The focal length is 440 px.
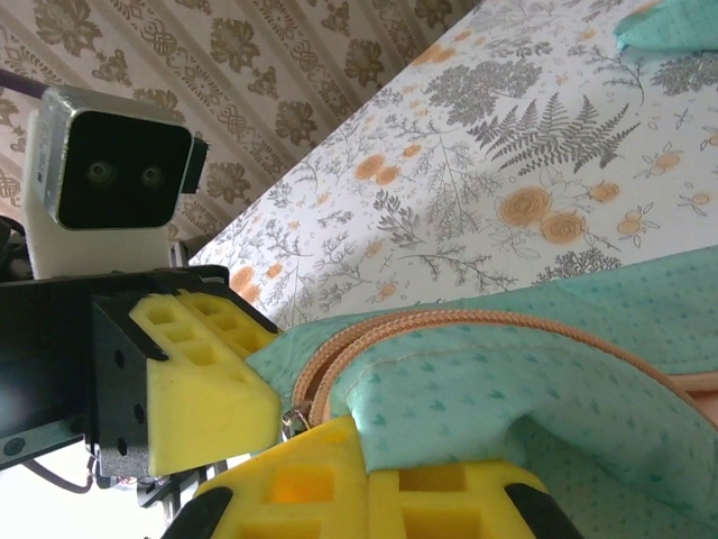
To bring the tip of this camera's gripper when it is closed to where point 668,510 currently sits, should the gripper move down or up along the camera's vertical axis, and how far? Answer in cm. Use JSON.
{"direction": "down", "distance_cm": 2.3}

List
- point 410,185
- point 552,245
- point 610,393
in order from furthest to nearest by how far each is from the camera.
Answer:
point 410,185 → point 552,245 → point 610,393

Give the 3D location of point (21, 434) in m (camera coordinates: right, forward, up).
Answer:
(-0.113, 0.144, -0.055)

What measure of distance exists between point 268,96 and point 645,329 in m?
0.59

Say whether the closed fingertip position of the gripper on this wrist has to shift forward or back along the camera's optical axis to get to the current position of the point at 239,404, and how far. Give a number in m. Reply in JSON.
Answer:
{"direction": "forward", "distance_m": 0.028}

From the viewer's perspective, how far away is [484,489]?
63mm

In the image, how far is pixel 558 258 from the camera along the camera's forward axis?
0.993 feet

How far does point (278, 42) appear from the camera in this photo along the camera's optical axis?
61.5 centimetres

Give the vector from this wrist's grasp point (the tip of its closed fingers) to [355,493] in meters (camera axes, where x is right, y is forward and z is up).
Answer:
(-0.002, -0.031, 0.003)

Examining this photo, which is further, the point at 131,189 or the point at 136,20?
the point at 136,20

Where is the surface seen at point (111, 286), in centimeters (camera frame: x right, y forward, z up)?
(-8.9, 15.5, -0.6)

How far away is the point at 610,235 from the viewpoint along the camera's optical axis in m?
0.29

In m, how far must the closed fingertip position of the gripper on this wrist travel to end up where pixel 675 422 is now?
0.07

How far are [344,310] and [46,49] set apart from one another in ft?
1.60

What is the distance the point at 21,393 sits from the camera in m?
0.14

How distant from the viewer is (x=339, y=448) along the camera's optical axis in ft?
0.25

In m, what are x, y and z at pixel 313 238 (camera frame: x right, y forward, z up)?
(-0.054, 0.488, 0.034)

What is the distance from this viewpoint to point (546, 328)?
3.91 inches

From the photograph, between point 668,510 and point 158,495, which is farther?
point 158,495

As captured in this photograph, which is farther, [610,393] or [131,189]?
[131,189]

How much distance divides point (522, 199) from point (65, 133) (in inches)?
12.34

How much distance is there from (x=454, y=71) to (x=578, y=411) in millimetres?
536

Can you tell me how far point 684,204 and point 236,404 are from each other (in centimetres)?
29.6

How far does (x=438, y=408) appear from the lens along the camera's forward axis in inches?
2.77

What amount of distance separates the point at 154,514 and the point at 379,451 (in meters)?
0.39

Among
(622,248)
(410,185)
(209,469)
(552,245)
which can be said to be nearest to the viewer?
(622,248)

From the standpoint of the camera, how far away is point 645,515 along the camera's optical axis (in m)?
0.10
